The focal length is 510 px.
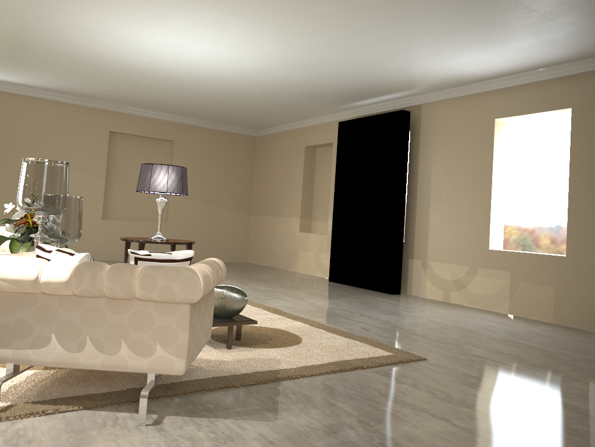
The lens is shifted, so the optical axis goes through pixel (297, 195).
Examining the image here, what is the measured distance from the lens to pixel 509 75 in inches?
202

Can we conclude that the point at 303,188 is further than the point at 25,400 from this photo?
Yes

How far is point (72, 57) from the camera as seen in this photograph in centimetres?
557

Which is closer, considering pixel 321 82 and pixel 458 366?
pixel 458 366

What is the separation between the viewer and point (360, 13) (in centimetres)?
393

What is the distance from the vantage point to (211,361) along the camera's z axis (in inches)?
103

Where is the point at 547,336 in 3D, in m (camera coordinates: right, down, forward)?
(1.92, 1.08, 3.97)

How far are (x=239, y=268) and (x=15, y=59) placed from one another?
4043mm

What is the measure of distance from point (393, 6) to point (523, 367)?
2.57 m

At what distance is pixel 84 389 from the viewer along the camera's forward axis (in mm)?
2097

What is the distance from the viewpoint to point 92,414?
187 cm

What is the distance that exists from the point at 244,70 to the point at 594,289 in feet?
13.1

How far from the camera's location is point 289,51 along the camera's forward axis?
4.90 metres

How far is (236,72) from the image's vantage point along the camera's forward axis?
5718mm

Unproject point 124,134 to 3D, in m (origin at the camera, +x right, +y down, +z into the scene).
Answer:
(-2.71, -0.95, 8.03)

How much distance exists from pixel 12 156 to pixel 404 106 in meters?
5.27

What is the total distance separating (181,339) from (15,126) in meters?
6.37

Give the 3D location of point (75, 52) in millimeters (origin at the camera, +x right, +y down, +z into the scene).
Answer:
(-2326, -1500, 5398)

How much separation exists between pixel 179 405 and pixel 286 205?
6325 millimetres

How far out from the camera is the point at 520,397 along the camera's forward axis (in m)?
2.41

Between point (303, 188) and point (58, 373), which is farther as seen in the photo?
point (303, 188)

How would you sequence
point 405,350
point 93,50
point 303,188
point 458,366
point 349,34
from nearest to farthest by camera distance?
point 458,366, point 405,350, point 349,34, point 93,50, point 303,188

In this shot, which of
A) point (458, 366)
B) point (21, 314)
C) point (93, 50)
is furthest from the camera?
point (93, 50)
